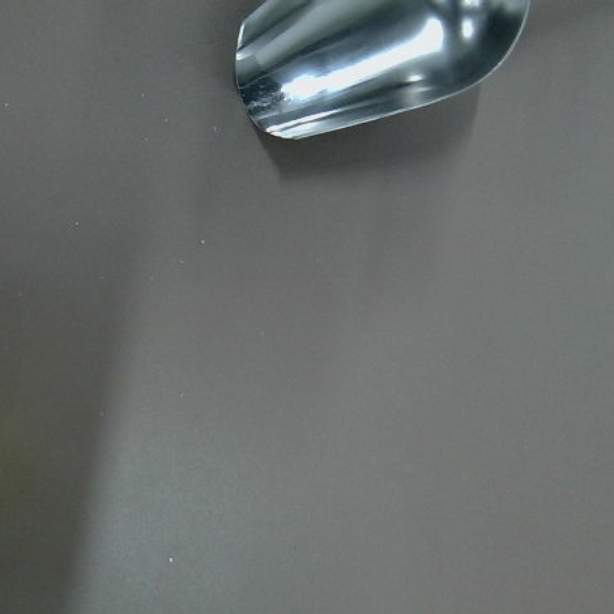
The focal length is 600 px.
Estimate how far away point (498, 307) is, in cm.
33.9
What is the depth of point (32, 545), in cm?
34.0
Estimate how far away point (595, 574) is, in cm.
34.6
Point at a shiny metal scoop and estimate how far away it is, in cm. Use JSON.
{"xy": [382, 60], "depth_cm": 31.0}
